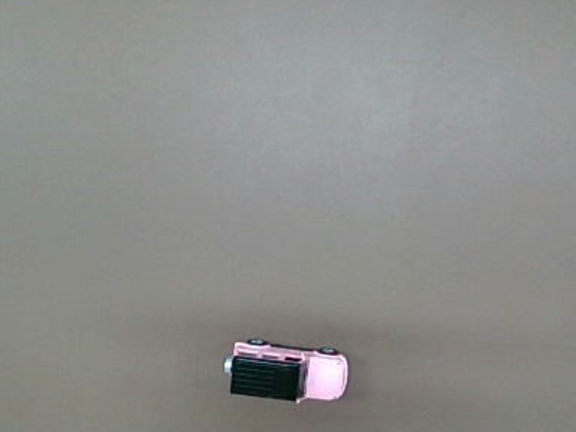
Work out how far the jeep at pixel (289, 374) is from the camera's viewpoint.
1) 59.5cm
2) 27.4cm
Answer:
1) 59.5cm
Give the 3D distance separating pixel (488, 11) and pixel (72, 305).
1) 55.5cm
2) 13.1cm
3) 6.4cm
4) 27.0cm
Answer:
1) 55.5cm
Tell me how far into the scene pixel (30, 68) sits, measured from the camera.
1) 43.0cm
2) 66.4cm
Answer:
2) 66.4cm
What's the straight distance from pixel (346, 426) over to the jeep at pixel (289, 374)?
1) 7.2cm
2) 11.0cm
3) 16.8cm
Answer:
2) 11.0cm
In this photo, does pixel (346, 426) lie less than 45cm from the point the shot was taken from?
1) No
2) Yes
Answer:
1) No
